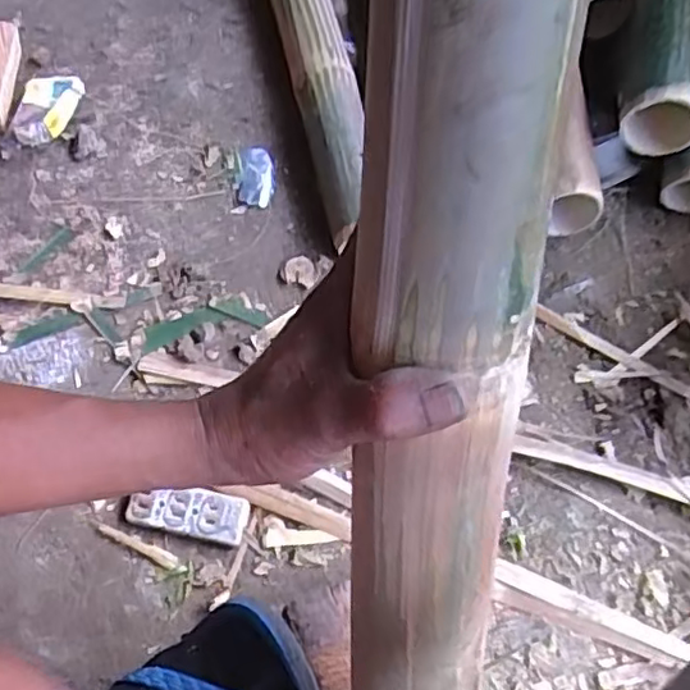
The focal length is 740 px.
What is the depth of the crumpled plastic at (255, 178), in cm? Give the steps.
Edge pixels: (255, 146), (255, 210)
Real size ≈ 7.3 cm
Apparent size = 210 − 146 = 64 px
Distance from the camera = focal length × real size / apparent size = 740 × 7.3 / 64 = 84.4 cm
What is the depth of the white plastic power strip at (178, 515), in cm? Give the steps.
Edge pixels: (129, 499), (247, 527)
Real size ≈ 10.8 cm
Apparent size = √((247 − 129)² + (527 − 499)²) = 121 px
Distance from the camera = focal length × real size / apparent size = 740 × 10.8 / 121 = 66.0 cm
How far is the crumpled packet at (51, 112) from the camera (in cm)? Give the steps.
Edge pixels: (62, 75), (31, 148)
Real size ≈ 9.2 cm
Apparent size = √((62 − 31)² + (148 − 75)²) = 79 px
Distance from the camera = focal length × real size / apparent size = 740 × 9.2 / 79 = 86.2 cm
